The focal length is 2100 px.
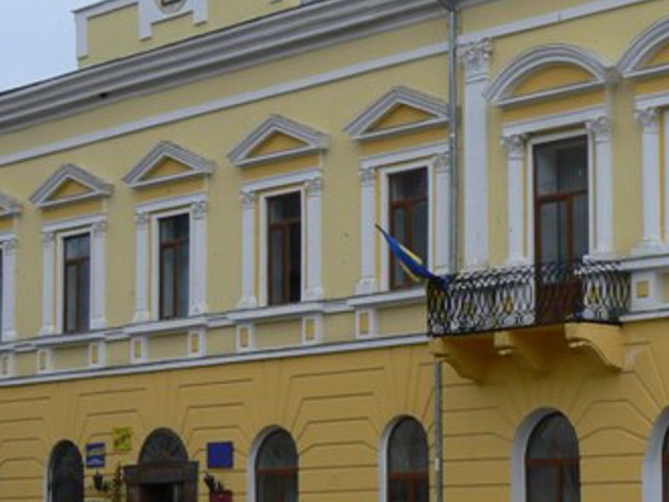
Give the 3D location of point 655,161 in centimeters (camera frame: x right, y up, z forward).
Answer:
(402, 112, 2608)

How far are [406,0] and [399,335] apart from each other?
4.77 meters

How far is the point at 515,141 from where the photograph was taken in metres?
28.0

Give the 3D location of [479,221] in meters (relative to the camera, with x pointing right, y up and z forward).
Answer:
(1.98, 0.41, 28.54)

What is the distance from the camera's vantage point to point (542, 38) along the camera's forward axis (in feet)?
91.4

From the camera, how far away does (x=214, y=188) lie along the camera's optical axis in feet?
110

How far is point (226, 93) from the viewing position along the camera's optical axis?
110ft

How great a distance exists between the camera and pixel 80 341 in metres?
35.9

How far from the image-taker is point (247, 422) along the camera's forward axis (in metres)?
32.4

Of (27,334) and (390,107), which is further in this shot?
(27,334)

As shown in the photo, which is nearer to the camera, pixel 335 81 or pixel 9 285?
pixel 335 81

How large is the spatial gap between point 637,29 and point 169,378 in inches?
436

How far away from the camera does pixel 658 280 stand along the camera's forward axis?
25922 millimetres

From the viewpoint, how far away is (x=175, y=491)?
34003 millimetres

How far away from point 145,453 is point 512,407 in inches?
343

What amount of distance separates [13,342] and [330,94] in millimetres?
9145

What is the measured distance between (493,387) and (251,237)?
19.5ft

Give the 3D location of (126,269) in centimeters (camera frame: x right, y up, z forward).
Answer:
(-345, -31, 3511)

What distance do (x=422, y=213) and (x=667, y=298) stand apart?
504cm

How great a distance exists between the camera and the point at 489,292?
27.1m

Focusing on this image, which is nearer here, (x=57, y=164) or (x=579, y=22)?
(x=579, y=22)
